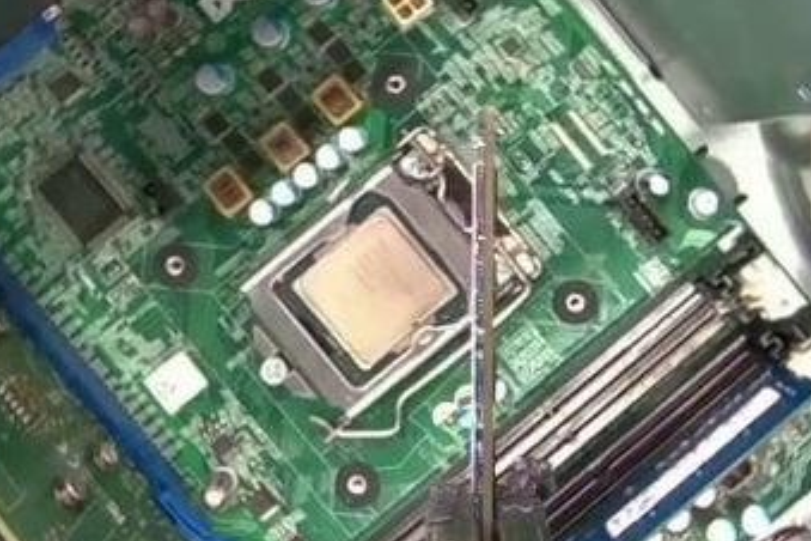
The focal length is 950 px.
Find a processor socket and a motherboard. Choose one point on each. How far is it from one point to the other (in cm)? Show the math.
Processor socket: pixel (362, 300), depth ≈ 24.6 cm
Motherboard: pixel (137, 271), depth ≈ 25.1 cm
Offset across the image ≈ 6.0 cm
Depth offset = 25.1 − 24.6 = 0.5 cm
Straight-line distance = √(offset across the image² + depth offset²) = √(6.0² + 0.5²) = 6.0 cm
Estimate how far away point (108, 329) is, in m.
0.250
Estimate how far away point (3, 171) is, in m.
0.249
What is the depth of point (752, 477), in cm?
25.0
